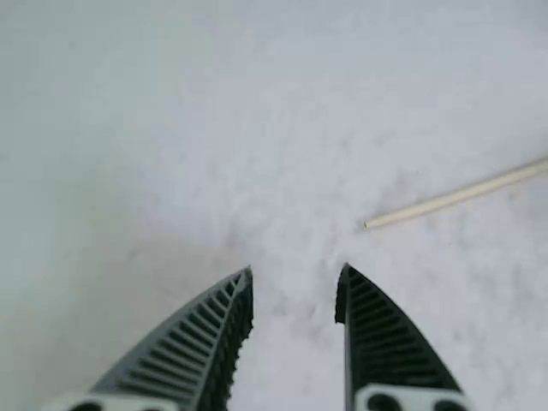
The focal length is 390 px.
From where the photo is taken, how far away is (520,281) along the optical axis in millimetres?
167

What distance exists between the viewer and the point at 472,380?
155 mm

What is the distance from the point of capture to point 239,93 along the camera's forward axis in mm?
204

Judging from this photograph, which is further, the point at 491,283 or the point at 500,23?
the point at 500,23

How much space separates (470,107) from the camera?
0.639ft

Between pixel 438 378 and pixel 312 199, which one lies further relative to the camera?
pixel 312 199

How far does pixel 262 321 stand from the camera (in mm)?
165

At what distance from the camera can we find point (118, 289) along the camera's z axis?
17.2 centimetres

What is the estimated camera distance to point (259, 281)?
170mm

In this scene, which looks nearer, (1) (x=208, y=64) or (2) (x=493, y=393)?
(2) (x=493, y=393)

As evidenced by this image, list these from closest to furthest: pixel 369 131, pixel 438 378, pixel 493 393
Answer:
pixel 438 378, pixel 493 393, pixel 369 131

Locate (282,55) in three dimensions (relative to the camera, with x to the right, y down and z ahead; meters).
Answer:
(0.009, -0.079, 0.211)

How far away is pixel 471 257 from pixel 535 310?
0.032 meters

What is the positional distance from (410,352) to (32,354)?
155 millimetres

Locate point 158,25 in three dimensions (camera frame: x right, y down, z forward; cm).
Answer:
(-6.1, -10.0, 22.3)

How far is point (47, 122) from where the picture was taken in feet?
0.669

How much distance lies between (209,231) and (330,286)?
0.195 ft

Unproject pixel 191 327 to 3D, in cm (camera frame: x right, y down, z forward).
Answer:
(-1.9, 3.2, 10.0)

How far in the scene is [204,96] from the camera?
8.07 inches

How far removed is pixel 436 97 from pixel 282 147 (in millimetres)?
82

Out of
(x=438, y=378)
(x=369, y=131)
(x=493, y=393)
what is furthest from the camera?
(x=369, y=131)

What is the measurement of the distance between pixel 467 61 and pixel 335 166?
0.092 m

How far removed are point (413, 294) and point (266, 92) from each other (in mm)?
121
